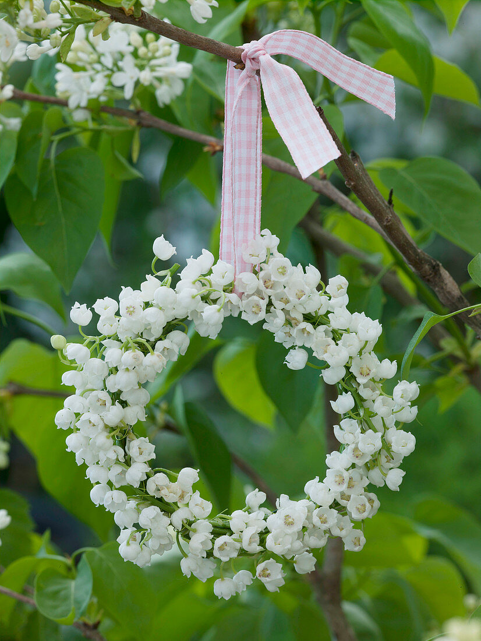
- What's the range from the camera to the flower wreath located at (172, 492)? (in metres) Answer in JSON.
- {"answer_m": 0.329}
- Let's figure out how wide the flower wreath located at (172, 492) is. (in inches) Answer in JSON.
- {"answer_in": 5.2}
